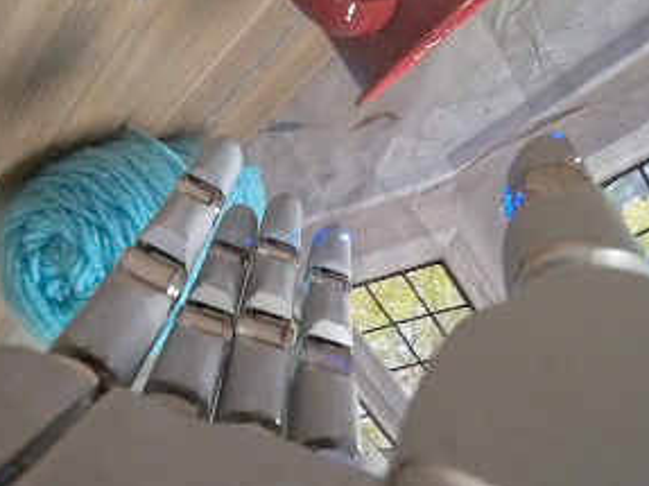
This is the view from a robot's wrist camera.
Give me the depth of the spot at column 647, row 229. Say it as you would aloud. fifty-nine centimetres
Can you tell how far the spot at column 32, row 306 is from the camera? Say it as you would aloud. twenty-one centimetres
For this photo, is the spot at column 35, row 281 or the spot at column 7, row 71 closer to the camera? the spot at column 7, row 71
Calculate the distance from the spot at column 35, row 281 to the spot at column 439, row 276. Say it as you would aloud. fifty-four centimetres
